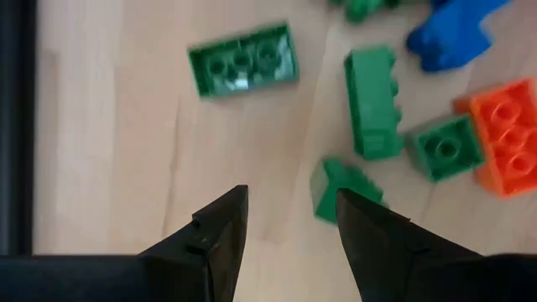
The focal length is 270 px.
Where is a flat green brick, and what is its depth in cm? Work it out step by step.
Pixel: (243, 58)
Edge pixels: (193, 73), (294, 50)
Size in pixels = sqrt((294 - 193)^2 + (73 - 50)^2) = 104 px
Actual size: about 6.4 cm
Distance = focal length * actual size / size in pixels = 270 * 6.4 / 104 = 16.6 cm
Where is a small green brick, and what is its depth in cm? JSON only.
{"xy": [328, 195], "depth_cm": 14.5}
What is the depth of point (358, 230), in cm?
8.9
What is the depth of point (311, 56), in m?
0.181
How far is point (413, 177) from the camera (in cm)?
18.9
